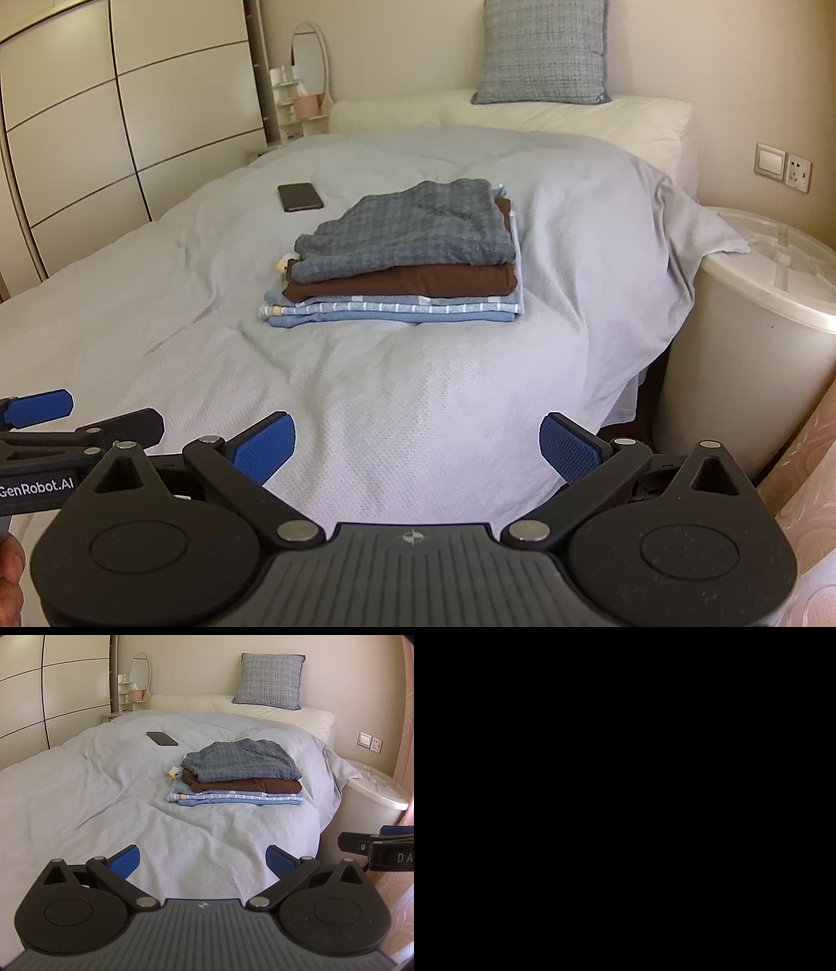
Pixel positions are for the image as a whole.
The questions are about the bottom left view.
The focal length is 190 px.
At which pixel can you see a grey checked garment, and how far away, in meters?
(240, 760), 0.468 meters

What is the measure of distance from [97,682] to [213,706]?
5.147 feet

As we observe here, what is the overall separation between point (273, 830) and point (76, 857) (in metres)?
0.36

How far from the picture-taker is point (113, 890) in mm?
64

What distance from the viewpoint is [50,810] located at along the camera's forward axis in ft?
1.28

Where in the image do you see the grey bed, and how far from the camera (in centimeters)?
[78,795], 45.4 centimeters

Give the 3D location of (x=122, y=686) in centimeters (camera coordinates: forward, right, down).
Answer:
(161.3, -87.7, -120.0)

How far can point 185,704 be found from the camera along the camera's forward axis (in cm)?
121.9

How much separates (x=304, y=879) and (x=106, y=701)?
242.8 cm

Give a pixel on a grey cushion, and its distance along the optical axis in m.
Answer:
(270,682), 0.857 m

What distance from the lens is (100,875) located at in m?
0.07

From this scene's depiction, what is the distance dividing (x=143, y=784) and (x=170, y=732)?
1.073 feet

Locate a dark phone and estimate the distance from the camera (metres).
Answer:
(162, 738), 0.665 metres

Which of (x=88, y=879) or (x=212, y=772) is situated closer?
(x=88, y=879)

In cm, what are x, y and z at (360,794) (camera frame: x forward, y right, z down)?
(54.7, 57.9, -2.3)

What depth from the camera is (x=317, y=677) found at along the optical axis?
30.46 inches

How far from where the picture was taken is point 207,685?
1212 millimetres

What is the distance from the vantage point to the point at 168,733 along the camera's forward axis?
0.73 metres

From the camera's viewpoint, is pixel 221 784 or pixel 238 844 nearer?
pixel 238 844

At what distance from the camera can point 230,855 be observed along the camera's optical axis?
28.0 centimetres

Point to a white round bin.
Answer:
[375, 795]

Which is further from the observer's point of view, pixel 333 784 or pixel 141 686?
pixel 141 686
